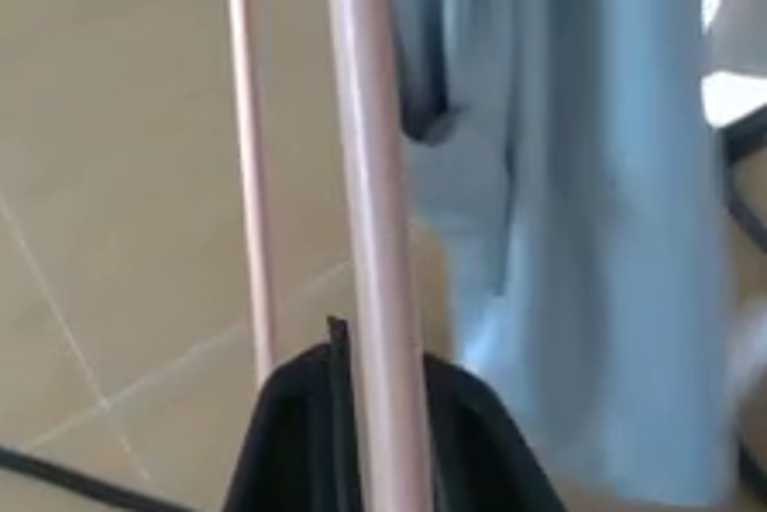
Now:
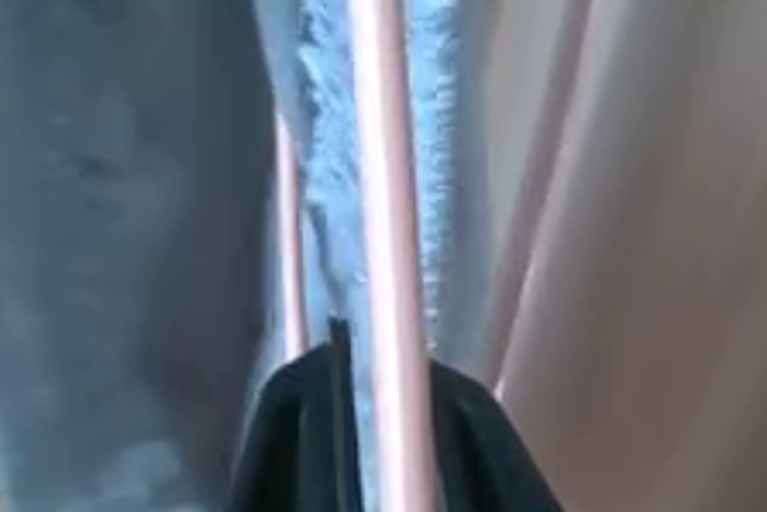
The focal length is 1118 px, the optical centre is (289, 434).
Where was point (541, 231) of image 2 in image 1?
out of view
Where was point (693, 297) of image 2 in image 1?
out of view
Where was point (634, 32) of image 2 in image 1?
out of view
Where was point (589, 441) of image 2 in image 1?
out of view
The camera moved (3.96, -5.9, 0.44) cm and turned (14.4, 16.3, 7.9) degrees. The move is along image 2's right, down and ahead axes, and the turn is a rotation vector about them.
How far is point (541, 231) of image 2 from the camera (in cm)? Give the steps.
Same point in image 1: out of view, so can't triangulate
Estimated depth ≈ 89.1 cm
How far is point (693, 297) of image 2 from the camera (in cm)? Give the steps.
Same point in image 1: out of view, so can't triangulate
Estimated depth ≈ 83.3 cm
